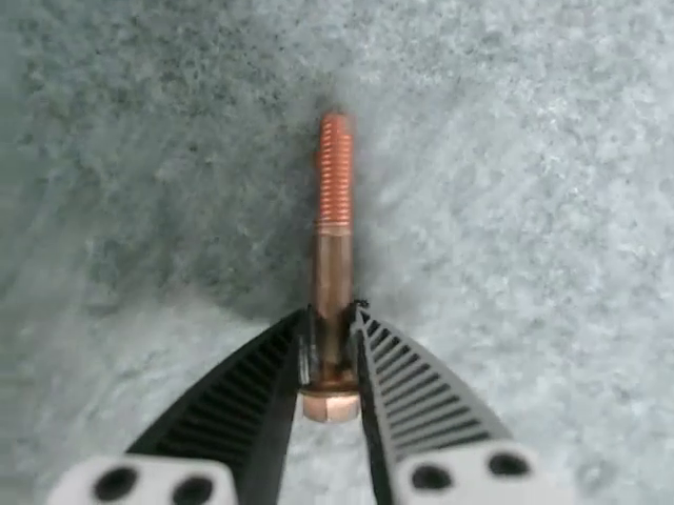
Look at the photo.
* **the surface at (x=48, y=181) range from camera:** 4.3 inches
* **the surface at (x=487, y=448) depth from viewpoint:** 2.9 inches
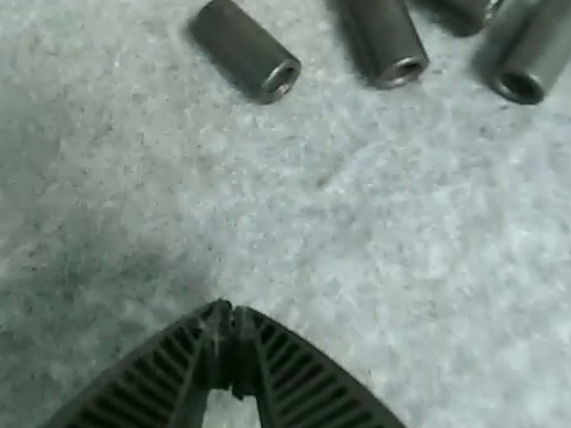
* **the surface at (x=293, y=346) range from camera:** 4.3 inches
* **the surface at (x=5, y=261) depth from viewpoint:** 6.9 inches
